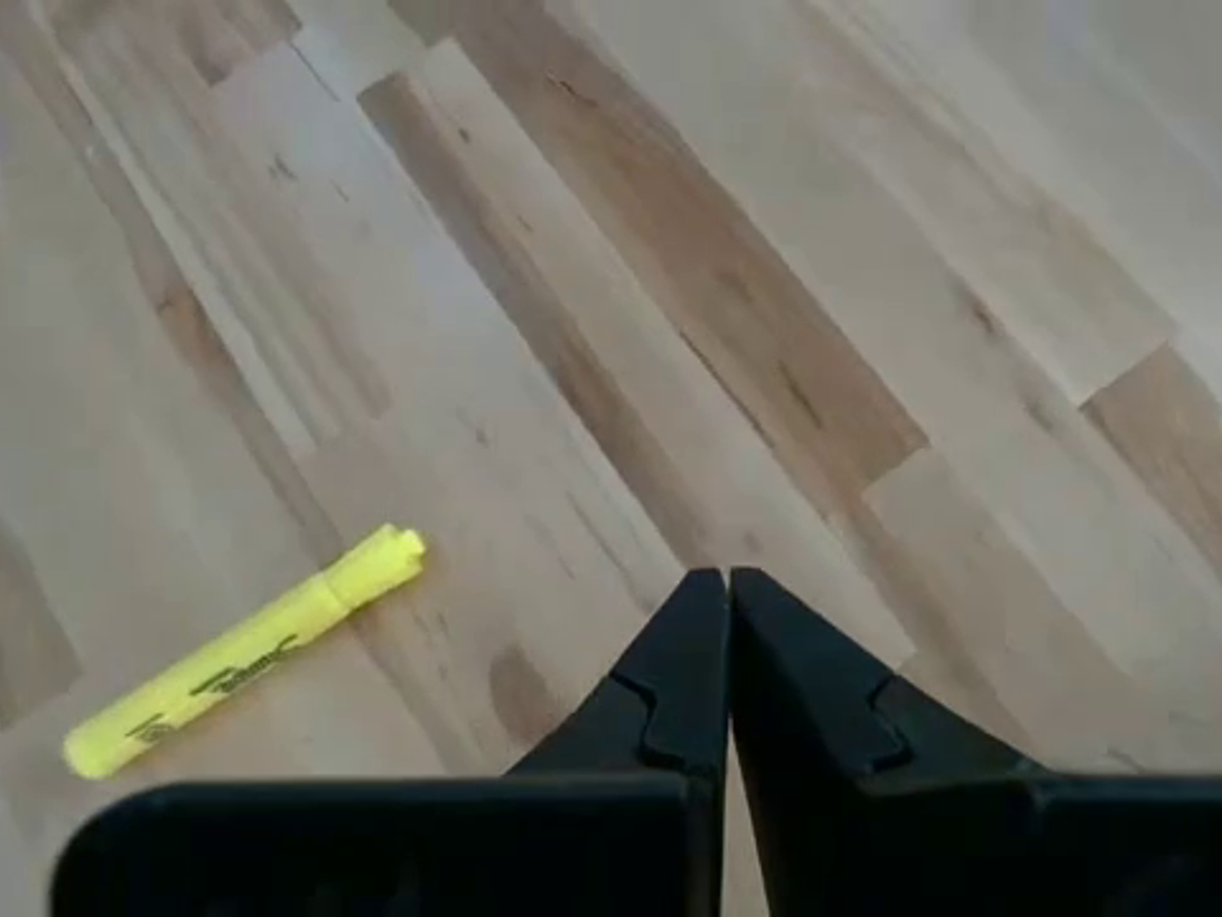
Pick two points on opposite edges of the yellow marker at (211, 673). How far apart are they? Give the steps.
Physical size ≈ 12.4 cm
Edges: (72, 765), (419, 538)
Size in pixels = √((419 - 72)² + (765 - 538)²) = 415 px
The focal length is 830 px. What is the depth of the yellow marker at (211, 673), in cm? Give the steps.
Distance = focal length × physical size / size in pixels = 830 × 12.4 / 415 = 24.8 cm
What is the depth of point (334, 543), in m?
0.272
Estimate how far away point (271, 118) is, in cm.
31.1
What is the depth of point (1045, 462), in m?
0.260
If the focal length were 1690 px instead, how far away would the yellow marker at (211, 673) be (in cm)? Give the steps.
Distance = focal length × physical size / size in pixels = 1690 × 12.4 / 415 = 50.5 cm
